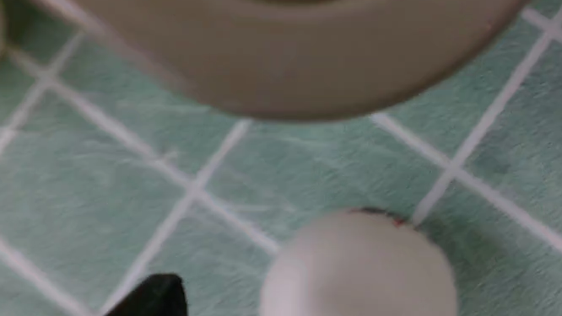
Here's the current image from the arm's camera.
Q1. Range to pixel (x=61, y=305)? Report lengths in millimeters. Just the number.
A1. 155

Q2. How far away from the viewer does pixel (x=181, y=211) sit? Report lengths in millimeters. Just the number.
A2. 150

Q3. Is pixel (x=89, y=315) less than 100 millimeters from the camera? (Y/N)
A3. N

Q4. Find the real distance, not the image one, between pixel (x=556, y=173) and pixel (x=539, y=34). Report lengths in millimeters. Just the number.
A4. 26

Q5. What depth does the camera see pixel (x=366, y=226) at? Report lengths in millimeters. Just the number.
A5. 141

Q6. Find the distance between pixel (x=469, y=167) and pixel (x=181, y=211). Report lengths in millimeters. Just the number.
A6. 55

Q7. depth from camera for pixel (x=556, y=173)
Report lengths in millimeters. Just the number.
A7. 134

